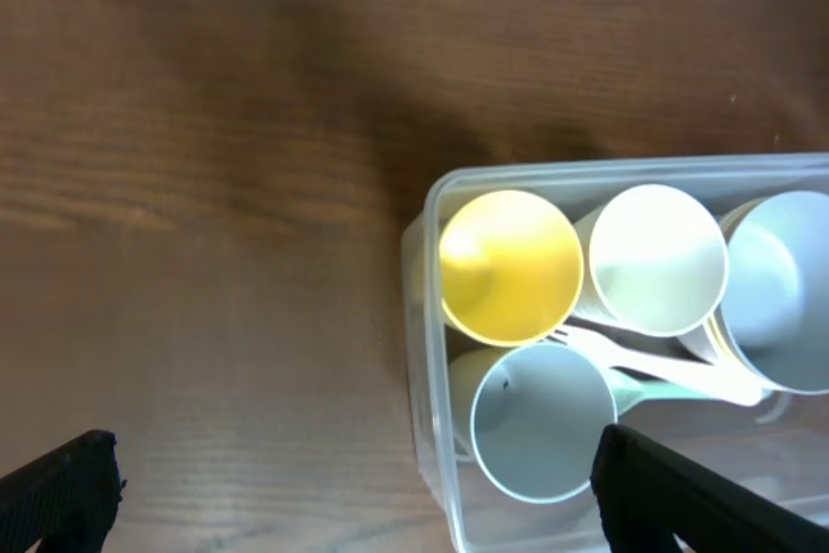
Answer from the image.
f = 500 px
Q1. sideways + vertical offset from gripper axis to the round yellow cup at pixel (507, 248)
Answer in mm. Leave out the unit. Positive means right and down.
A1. (+92, +39)

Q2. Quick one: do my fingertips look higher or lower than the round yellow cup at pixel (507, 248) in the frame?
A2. lower

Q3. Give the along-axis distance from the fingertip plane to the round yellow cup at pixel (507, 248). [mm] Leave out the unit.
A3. 194

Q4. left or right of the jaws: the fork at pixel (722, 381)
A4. right

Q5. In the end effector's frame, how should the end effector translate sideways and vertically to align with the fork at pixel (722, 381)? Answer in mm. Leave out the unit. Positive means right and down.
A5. (+253, +137)

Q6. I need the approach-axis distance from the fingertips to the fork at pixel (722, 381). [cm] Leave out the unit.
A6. 19.8

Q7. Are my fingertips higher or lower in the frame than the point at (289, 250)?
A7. lower

